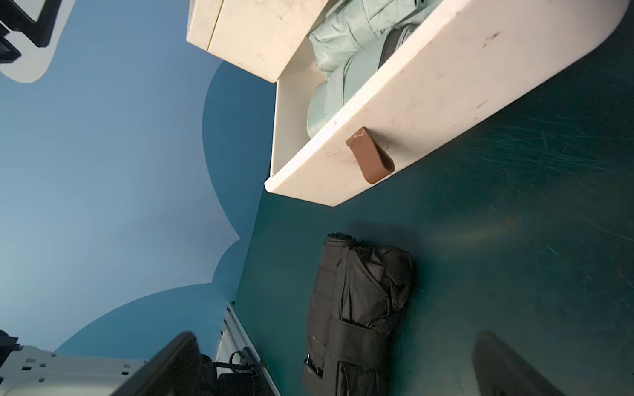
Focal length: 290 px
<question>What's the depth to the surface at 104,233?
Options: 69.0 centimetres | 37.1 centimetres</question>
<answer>69.0 centimetres</answer>
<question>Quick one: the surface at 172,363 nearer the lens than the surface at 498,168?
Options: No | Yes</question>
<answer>Yes</answer>
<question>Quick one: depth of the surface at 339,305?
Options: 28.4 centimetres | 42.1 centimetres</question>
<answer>28.4 centimetres</answer>
